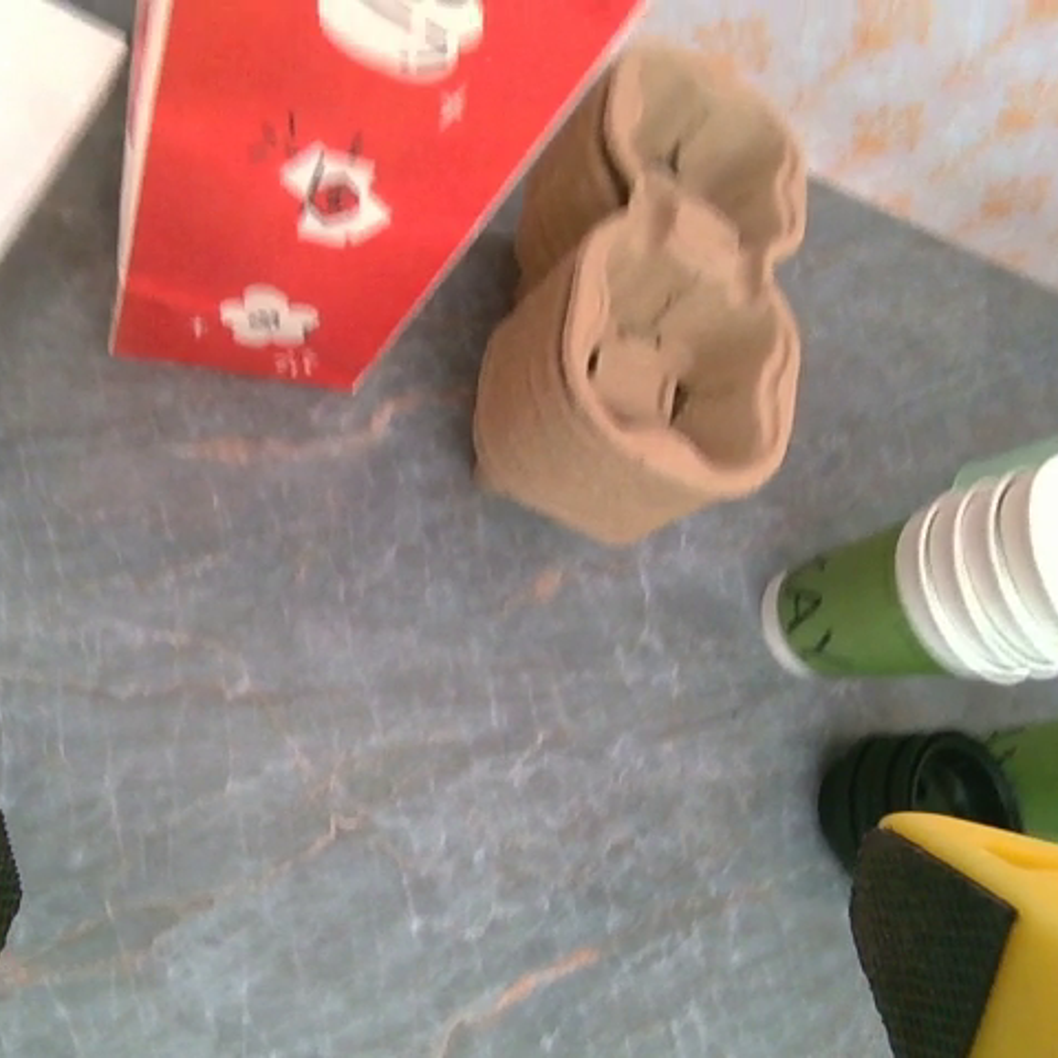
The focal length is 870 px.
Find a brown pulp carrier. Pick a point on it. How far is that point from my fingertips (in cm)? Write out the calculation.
Where the fingertips would meet: at (434, 851), depth ~ 9.4 cm
Brown pulp carrier: at (644, 331), depth ~ 38.1 cm
Forward = object depth - fingertip depth = 38.1 - 9.4 = 28.7 cm
Right of the fingertips ~ 9.6 cm
Down from the fingertips ~ -12.3 cm
Distance = sqrt(forward**2 + right**2 + down**2) = sqrt(28.7**2 + 9.6**2 + (-12.3)**2) = 32.7 cm
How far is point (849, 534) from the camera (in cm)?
53.3
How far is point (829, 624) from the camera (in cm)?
43.5
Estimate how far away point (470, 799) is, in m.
0.379
